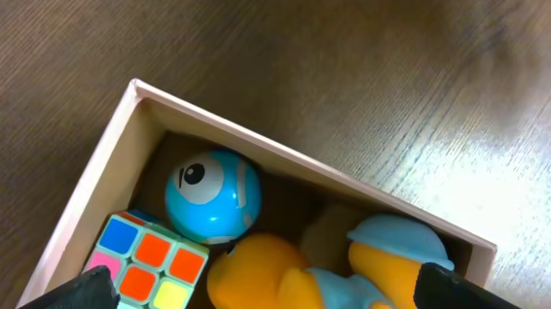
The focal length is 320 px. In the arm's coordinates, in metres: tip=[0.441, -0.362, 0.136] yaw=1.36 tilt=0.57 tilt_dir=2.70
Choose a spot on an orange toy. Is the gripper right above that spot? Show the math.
Orange toy: at (249, 269)
Going straight down, the gripper lands at: (242, 241)
Error right in the picture ~ 0.004 m
Error up in the picture ~ -0.014 m
Picture right, in the arm's axes = (cos(yaw), sin(yaw)) = (cos(1.36), sin(1.36)) = (0.209, 0.978)
Picture up, in the arm's axes = (-sin(yaw), cos(yaw)) = (-0.978, 0.209)
Move = error right * picture right + error up * picture up = 0.004 * (0.209, 0.978) + (-0.014) * (-0.978, 0.209) = (0.015, 0.001) m
New position = tip + move = (0.441, -0.362) + (0.015, 0.001) = (0.456, -0.361) m
Distance to move = sqrt(0.015**2 + 0.001**2) = 0.015 m
Lined up (within 0.02 m)? 0.015 < 0.02, so yes
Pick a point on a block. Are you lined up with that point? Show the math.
Block: at (138, 280)
Going straight down, the gripper lands at: (242, 241)
Error right in the picture ~ -0.055 m
Error up in the picture ~ -0.018 m
Picture right, in the arm's axes = (cos(yaw), sin(yaw)) = (cos(1.36), sin(1.36)) = (0.209, 0.978)
Picture up, in the arm's axes = (-sin(yaw), cos(yaw)) = (-0.978, 0.209)
Move = error right * picture right + error up * picture up = -0.055 * (0.209, 0.978) + (-0.018) * (-0.978, 0.209) = (0.006, -0.058) m
New position = tip + move = (0.441, -0.362) + (0.006, -0.058) = (0.447, -0.420) m
Distance to move = sqrt(0.006**2 + (-0.058)**2) = 0.058 m
Lined up (within 0.02 m)? 0.058 >= 0.02, so no
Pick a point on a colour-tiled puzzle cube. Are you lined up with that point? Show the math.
Colour-tiled puzzle cube: at (154, 260)
Going straight down, the gripper lands at: (242, 241)
Error right in the picture ~ -0.047 m
Error up in the picture ~ -0.008 m
Picture right, in the arm's axes = (cos(yaw), sin(yaw)) = (cos(1.36), sin(1.36)) = (0.209, 0.978)
Picture up, in the arm's axes = (-sin(yaw), cos(yaw)) = (-0.978, 0.209)
Move = error right * picture right + error up * picture up = -0.047 * (0.209, 0.978) + (-0.008) * (-0.978, 0.209) = (-0.002, -0.048) m
New position = tip + move = (0.441, -0.362) + (-0.002, -0.048) = (0.439, -0.410) m
Distance to move = sqrt((-0.002)**2 + (-0.048)**2) = 0.048 m
Lined up (within 0.02 m)? 0.048 >= 0.02, so no
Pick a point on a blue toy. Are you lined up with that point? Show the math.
Blue toy: at (212, 187)
Going straight down, the gripper lands at: (242, 241)
Error right in the picture ~ -0.018 m
Error up in the picture ~ 0.032 m
Picture right, in the arm's axes = (cos(yaw), sin(yaw)) = (cos(1.36), sin(1.36)) = (0.209, 0.978)
Picture up, in the arm's axes = (-sin(yaw), cos(yaw)) = (-0.978, 0.209)
Move = error right * picture right + error up * picture up = -0.018 * (0.209, 0.978) + 0.032 * (-0.978, 0.209) = (-0.035, -0.011) m
New position = tip + move = (0.441, -0.362) + (-0.035, -0.011) = (0.406, -0.373) m
Distance to move = sqrt((-0.035)**2 + (-0.011)**2) = 0.037 m
Lined up (within 0.02 m)? 0.037 >= 0.02, so no
